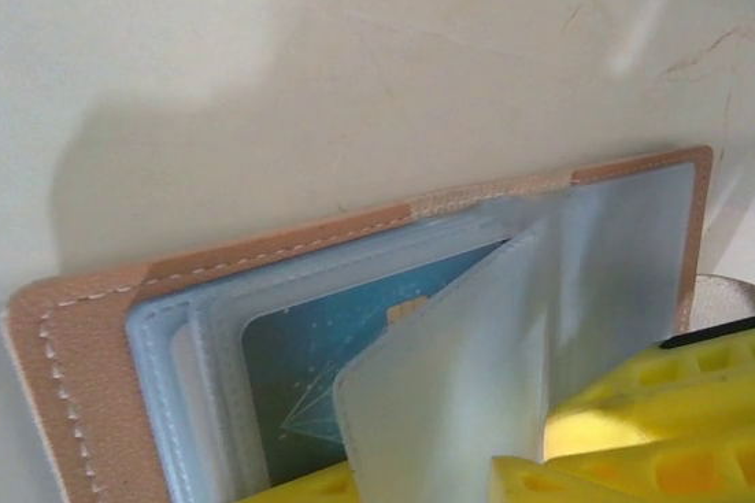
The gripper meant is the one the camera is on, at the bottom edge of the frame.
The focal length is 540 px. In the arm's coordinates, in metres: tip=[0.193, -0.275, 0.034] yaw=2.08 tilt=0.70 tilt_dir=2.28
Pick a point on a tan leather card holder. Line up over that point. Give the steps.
Tan leather card holder: at (84, 394)
Where the gripper would land: (423, 473)
Offset right in the picture: about -0.046 m
Offset up in the picture: about 0.029 m
Picture right, in the arm's axes = (cos(yaw), sin(yaw)) = (cos(2.08), sin(2.08)) = (-0.487, 0.873)
Picture up, in the arm's axes = (-sin(yaw), cos(yaw)) = (-0.873, -0.487)
Move = offset right * picture right + offset up * picture up = -0.046 * (-0.487, 0.873) + 0.029 * (-0.873, -0.487) = (-0.003, -0.054) m
New position = tip + move = (0.193, -0.275) + (-0.003, -0.054) = (0.190, -0.329) m
Distance to move = sqrt((-0.003)^2 + (-0.054)^2) = 0.054 m
Lined up to begin with (within 0.02 m)? 0.054 >= 0.02, so no
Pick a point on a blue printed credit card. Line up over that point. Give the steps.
Blue printed credit card: at (310, 365)
Where the gripper would land: (423, 473)
Offset right in the picture: about -0.018 m
Offset up in the picture: about 0.026 m
Picture right, in the arm's axes = (cos(yaw), sin(yaw)) = (cos(2.08), sin(2.08)) = (-0.487, 0.873)
Picture up, in the arm's axes = (-sin(yaw), cos(yaw)) = (-0.873, -0.487)
Move = offset right * picture right + offset up * picture up = -0.018 * (-0.487, 0.873) + 0.026 * (-0.873, -0.487) = (-0.014, -0.028) m
New position = tip + move = (0.193, -0.275) + (-0.014, -0.028) = (0.179, -0.303) m
Distance to move = sqrt((-0.014)^2 + (-0.028)^2) = 0.031 m
Lined up to begin with (within 0.02 m)? 0.031 >= 0.02, so no
